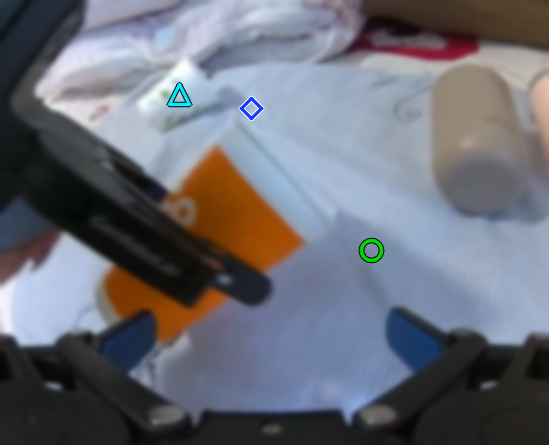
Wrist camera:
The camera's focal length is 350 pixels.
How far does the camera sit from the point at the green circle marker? Somewhere near 250 millimetres.
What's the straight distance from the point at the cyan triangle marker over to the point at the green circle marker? Close to 267 millimetres.
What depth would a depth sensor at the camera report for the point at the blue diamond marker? 391 millimetres.
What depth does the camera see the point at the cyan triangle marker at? Depth: 371 millimetres.
